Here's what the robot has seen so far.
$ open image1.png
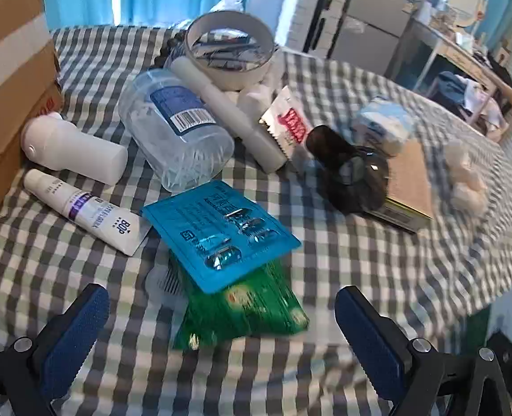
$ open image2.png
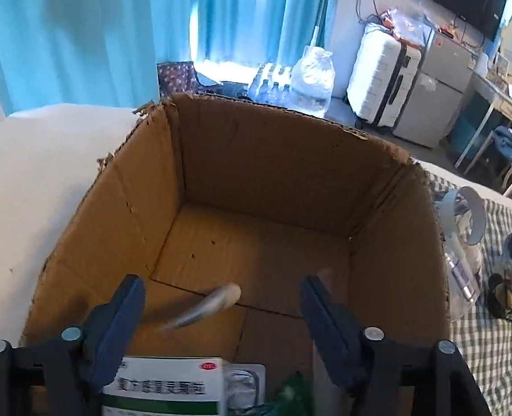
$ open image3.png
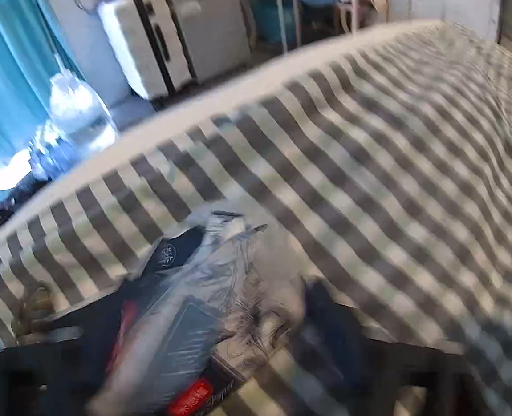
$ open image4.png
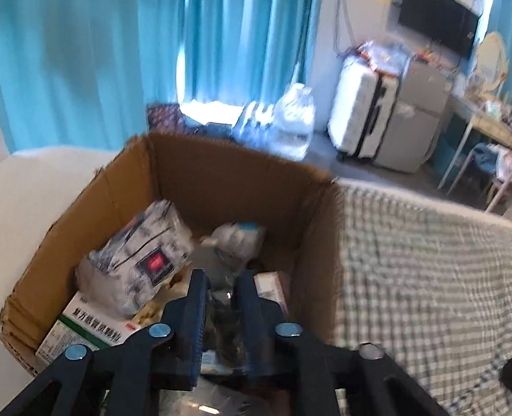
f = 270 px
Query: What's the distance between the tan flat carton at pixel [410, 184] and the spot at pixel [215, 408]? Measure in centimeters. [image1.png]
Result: 22.9
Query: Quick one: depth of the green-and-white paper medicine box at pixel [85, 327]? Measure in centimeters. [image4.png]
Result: 17.0
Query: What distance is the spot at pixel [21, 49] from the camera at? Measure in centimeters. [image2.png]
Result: 37.4
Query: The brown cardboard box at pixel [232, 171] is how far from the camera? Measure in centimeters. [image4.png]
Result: 29.1
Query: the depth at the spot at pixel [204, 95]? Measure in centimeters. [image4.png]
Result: 190.7
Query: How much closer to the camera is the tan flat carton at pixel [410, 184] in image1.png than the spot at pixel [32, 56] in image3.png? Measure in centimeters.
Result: 73.1
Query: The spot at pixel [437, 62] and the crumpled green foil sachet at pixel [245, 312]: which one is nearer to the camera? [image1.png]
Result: crumpled green foil sachet at pixel [245, 312]
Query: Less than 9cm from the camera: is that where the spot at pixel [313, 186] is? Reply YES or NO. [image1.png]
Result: NO
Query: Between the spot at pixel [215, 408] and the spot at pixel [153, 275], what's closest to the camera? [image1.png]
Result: spot at pixel [215, 408]
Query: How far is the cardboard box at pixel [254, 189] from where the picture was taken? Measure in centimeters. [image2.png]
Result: 28.0
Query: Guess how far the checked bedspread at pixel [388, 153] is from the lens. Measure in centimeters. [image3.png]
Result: 15.3
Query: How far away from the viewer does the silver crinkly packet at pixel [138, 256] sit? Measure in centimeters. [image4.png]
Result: 21.1
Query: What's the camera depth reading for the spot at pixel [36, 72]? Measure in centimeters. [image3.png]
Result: 102.3
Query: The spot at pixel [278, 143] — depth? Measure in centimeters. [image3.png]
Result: 14.8
